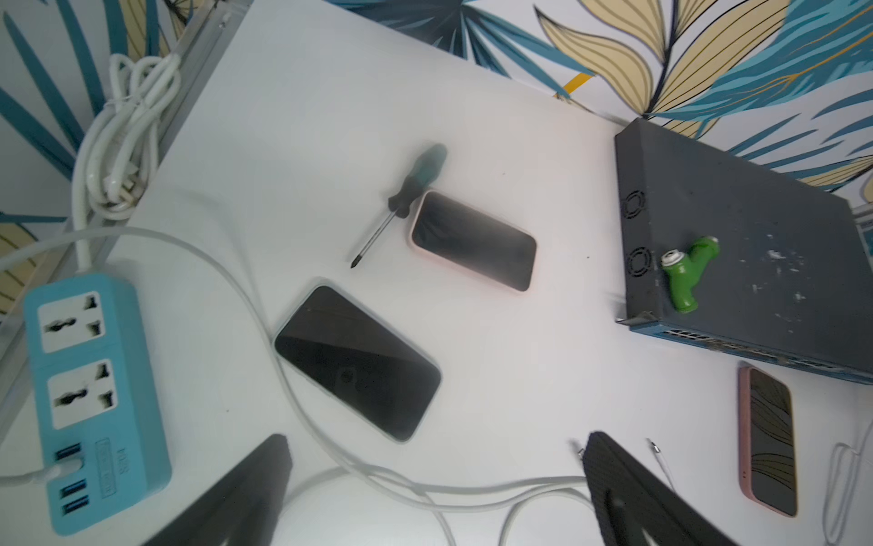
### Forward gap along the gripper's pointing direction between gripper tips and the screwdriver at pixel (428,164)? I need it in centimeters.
Approx. 29.1 cm

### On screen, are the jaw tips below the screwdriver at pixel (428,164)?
Yes

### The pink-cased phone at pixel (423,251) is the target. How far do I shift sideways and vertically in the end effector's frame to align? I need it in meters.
Left by 0.014 m; down by 0.043 m

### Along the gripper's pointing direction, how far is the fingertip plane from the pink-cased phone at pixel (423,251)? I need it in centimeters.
Approx. 24.4 cm

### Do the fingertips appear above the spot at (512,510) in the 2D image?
Yes

